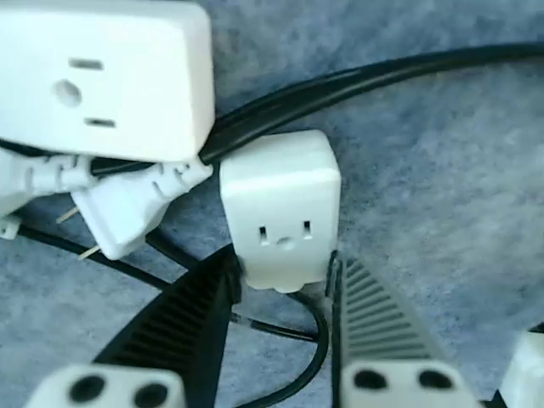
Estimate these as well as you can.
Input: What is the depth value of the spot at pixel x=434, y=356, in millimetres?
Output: 82
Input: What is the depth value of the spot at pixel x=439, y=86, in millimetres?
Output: 89
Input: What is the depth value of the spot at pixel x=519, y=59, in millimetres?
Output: 82
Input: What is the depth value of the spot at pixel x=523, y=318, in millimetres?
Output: 153
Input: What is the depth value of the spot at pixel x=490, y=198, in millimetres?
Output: 113
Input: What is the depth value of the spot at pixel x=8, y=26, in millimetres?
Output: 63
